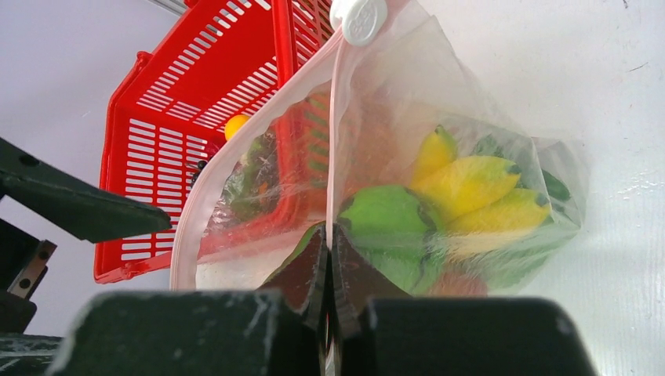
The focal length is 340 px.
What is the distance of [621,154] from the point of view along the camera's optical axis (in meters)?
0.30

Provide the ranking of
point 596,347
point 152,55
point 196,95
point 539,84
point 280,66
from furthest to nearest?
point 196,95 → point 152,55 → point 539,84 → point 596,347 → point 280,66

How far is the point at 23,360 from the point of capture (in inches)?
5.51

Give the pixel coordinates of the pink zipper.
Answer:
(332,133)

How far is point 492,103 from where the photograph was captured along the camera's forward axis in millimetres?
376

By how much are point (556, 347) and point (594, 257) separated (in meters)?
0.35

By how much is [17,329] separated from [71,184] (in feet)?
0.28

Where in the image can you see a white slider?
(358,17)

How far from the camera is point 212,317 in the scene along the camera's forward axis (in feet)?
0.10

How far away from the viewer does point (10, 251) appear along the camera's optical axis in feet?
0.66

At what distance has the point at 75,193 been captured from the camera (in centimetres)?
18.8

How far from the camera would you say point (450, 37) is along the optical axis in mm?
421

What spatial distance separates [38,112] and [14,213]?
19.2 centimetres

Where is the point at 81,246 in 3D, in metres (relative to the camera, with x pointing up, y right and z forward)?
(-0.109, -0.498, 0.662)

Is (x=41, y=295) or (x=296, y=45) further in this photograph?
(x=41, y=295)

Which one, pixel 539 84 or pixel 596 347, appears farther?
pixel 539 84

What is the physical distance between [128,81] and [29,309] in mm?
422

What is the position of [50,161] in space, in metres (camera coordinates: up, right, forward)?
(0.056, -0.540, 0.639)

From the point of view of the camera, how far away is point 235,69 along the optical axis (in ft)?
1.66
